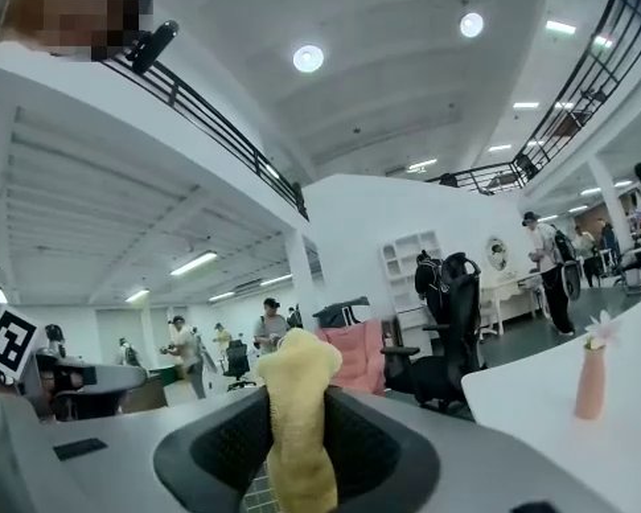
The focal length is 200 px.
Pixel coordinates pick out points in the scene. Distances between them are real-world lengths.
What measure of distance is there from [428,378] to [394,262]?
8.420 ft

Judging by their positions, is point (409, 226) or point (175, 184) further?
point (409, 226)

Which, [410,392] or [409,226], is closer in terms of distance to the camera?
[410,392]

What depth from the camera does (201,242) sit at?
3030mm

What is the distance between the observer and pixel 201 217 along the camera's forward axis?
7.958 feet

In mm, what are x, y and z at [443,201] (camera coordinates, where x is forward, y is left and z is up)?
(3460, -2310, 1073)

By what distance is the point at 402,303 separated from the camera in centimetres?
318.9

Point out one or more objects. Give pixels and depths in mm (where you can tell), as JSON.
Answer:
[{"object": "seat", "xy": [357, 358], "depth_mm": 1580}, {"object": "cloth", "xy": [299, 446]}]

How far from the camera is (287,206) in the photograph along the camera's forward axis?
119.80 inches

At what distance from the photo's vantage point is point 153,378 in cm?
231.0

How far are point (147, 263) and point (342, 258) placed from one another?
368.3cm

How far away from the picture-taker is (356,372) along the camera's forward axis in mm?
1484

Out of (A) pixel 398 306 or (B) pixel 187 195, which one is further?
(A) pixel 398 306

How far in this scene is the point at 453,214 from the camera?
3351 mm

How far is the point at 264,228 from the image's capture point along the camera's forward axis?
3.39m

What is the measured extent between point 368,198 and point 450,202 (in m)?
1.56

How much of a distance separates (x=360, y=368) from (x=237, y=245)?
10.246ft

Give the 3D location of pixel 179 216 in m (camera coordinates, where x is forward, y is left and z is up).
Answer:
(1.931, 1.583, 0.502)
